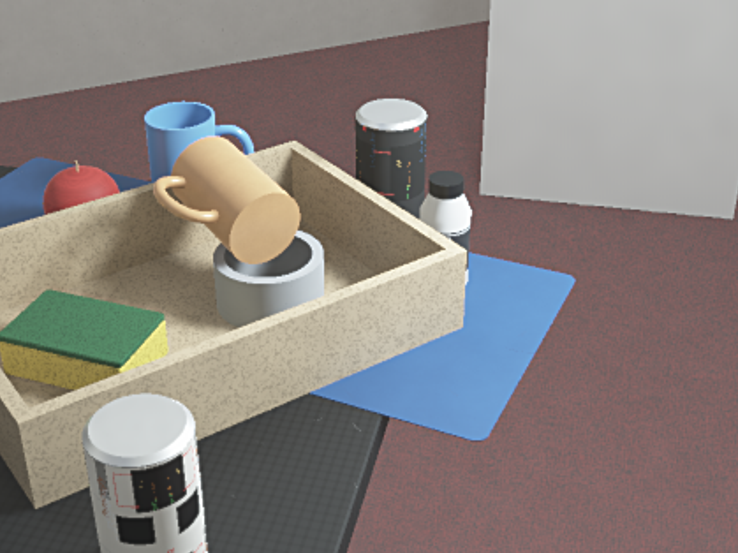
Question: Checking: how far is the can at (393,152) from my camera right now?
(A) 2.193 meters
(B) 1.033 meters
(C) 0.709 meters
(D) 1.505 meters
Answer: (B)

Question: Seen from the camera, which is farther off, the sponge at (80,340) or the surface at (94,282)?
(A) the sponge at (80,340)
(B) the surface at (94,282)
Answer: (B)

Question: Please give distance of the can at (393,152) from the mug at (231,199).
(A) 0.453 meters
(B) 0.723 meters
(C) 0.178 meters
(D) 0.284 meters
Answer: (C)

Question: Can you estimate how far the surface at (117,337) is from the sponge at (80,340)?
(A) 0.028 meters
(B) 0.007 meters
(C) 0.015 meters
Answer: (A)

Question: What's the range from the camera to the mug at (231,199)?
(A) 1.565 meters
(B) 0.551 meters
(C) 0.929 meters
(D) 2.637 meters
Answer: (C)

Question: Relative to the camera, is the surface at (206,256) farther off than the surface at (117,337)?
(A) Yes
(B) No
Answer: (A)

Question: the surface at (80,250) further than 2 meters from cam
(A) Yes
(B) No
Answer: (B)

Question: Which one is more in the foreground, the surface at (66,414) or the surface at (205,265)?
(A) the surface at (66,414)
(B) the surface at (205,265)
Answer: (A)

